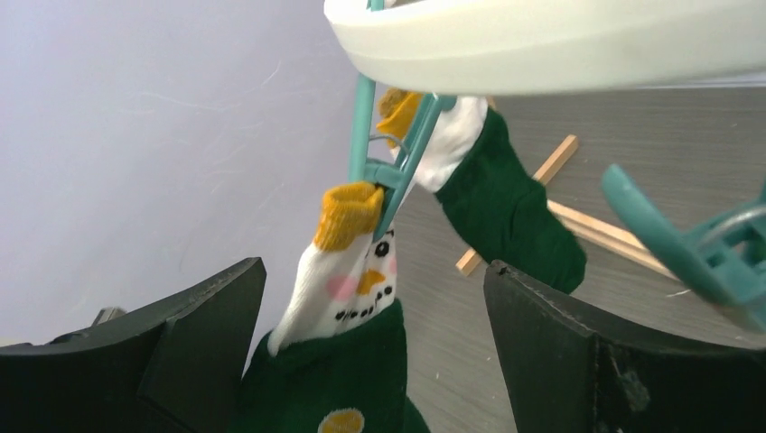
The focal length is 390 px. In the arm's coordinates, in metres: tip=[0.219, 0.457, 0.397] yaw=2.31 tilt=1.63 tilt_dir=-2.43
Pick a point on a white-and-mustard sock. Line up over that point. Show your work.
White-and-mustard sock: pixel (344, 290)
Spot straight below the gripper: (370, 268)
Offset right in the image ≈ -0.006 m
Offset up in the image ≈ -0.012 m
Image right, in the arm's axes = (cos(yaw), sin(yaw)) = (cos(2.31), sin(2.31)) = (-0.674, 0.739)
Image up, in the arm's axes = (-sin(yaw), cos(yaw)) = (-0.739, -0.674)
Move = offset right × image right + offset up × image up = -0.006 × (-0.674, 0.739) + (-0.012) × (-0.739, -0.674) = (0.013, 0.004) m
Goal = tip + move = (0.219, 0.457) + (0.013, 0.004) = (0.232, 0.461) m
Length of the move = √(0.013² + 0.004²) = 0.014 m
Already lined up (within 0.02 m)? 0.014 < 0.02, so yes
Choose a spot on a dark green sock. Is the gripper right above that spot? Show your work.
Dark green sock: pixel (325, 388)
Spot straight below the gripper: (370, 268)
Offset right in the image ≈ -0.028 m
Offset up in the image ≈ -0.034 m
Image right, in the arm's axes = (cos(yaw), sin(yaw)) = (cos(2.31), sin(2.31)) = (-0.674, 0.739)
Image up, in the arm's axes = (-sin(yaw), cos(yaw)) = (-0.739, -0.674)
Move = offset right × image right + offset up × image up = -0.028 × (-0.674, 0.739) + (-0.034) × (-0.739, -0.674) = (0.044, 0.002) m
Goal = tip + move = (0.219, 0.457) + (0.044, 0.002) = (0.263, 0.459) m
Length of the move = √(0.044² + 0.002²) = 0.044 m
Lined up (within 0.02 m)? 0.044 ≥ 0.02, so no
